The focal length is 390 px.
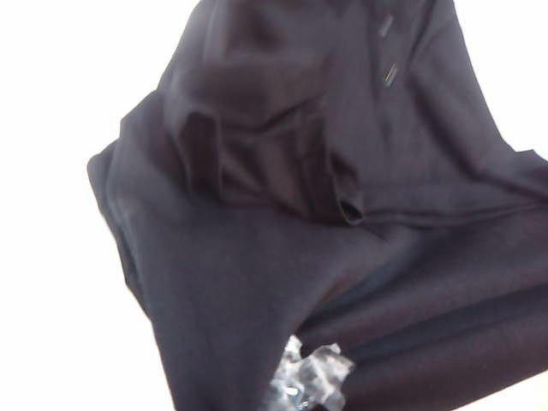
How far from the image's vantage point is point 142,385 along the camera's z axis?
231mm

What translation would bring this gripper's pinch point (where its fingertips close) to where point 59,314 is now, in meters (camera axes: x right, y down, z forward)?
(-0.113, 0.022, 0.121)

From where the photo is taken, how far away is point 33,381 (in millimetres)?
206

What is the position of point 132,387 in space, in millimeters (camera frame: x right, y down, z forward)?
(-87, 106, 228)

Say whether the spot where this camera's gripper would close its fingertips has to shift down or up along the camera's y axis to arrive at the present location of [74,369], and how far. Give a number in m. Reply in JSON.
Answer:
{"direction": "down", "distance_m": 0.052}

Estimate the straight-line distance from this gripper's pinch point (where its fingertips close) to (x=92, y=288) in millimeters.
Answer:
163

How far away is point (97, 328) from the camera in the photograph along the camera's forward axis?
22.3 cm

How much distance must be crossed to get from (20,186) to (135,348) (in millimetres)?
112

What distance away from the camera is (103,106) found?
236 millimetres

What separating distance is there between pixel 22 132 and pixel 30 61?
0.04 metres

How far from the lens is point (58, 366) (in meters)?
0.21

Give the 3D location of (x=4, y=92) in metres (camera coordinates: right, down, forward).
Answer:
(-0.151, -0.063, 0.213)

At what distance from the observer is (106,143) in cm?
23.7

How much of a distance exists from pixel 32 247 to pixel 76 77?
0.333 ft

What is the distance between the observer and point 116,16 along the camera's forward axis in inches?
9.64

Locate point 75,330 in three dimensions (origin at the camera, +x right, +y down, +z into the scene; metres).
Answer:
(-0.115, 0.069, 0.218)

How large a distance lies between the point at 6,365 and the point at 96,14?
0.675ft

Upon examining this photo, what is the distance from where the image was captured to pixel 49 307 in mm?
214

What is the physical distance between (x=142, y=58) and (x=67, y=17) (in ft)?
0.15

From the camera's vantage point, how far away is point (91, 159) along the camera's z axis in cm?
23.1

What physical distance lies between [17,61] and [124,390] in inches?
7.72
